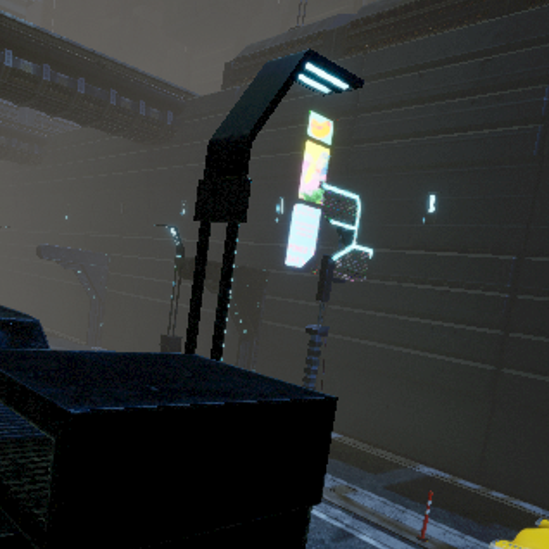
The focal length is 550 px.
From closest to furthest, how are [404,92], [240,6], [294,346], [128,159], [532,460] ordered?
[532,460] → [404,92] → [294,346] → [128,159] → [240,6]

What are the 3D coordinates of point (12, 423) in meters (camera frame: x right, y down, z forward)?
(-1.16, 0.67, 2.34)

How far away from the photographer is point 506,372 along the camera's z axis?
13.9 metres

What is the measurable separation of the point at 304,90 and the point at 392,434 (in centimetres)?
1201

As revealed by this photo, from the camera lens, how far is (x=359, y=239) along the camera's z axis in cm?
1799

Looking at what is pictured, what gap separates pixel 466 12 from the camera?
55.4 ft

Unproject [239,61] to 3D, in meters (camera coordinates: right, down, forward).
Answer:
(-1.50, -8.38, 24.22)

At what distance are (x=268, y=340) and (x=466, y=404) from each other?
769 centimetres

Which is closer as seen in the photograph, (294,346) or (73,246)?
(294,346)

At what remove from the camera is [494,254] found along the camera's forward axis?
592 inches

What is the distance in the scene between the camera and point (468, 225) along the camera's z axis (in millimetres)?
15449

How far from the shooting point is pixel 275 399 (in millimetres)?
1923

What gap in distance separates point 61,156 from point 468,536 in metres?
31.9

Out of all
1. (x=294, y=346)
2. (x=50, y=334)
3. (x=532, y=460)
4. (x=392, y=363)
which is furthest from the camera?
(x=50, y=334)

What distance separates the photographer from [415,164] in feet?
54.8

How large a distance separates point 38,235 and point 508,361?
31.2 metres

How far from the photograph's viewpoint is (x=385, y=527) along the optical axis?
10.2 m

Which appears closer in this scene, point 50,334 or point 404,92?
point 404,92

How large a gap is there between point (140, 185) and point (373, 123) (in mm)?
13557

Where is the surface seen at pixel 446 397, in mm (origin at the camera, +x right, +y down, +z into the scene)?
(4740, 3516, 15075)

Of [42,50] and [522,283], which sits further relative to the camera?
[42,50]

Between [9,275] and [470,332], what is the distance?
3480 cm

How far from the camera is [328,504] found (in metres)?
11.0
